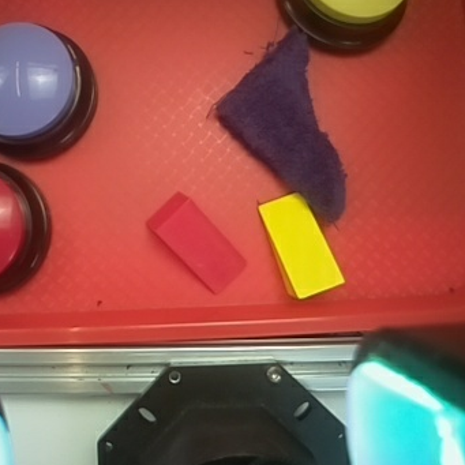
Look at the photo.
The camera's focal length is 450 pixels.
### How long is the yellow block at (x=299, y=246) in cm?
roughly 6.4 cm

### How much is the width of the yellow block at (x=299, y=246) in cm?
roughly 3.2 cm

### From the image, estimate how long the wedge at (x=197, y=243) really is. Measure in cm.
roughly 6.5 cm

### how wide the wedge at (x=197, y=243) is in cm?
roughly 3.1 cm

### Estimate the camera's range to the yellow block at (x=299, y=246). Measure in cm.
roughly 28.0 cm

